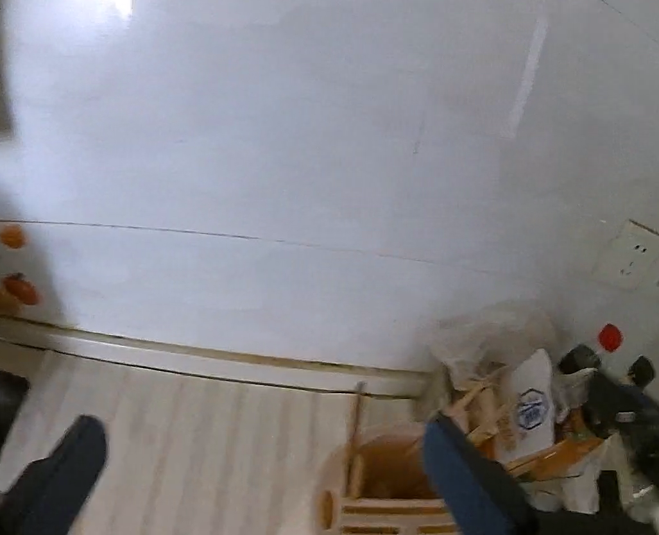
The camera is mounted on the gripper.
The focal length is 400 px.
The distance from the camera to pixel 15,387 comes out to 41.0 cm.
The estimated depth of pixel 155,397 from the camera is 46.4 cm.
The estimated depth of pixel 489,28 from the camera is 23.5 cm.
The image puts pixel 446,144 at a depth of 30.3 cm.
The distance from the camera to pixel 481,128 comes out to 29.2 cm.
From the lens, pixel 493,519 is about 6.8 cm away.
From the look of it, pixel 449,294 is 42.0 cm from the camera.
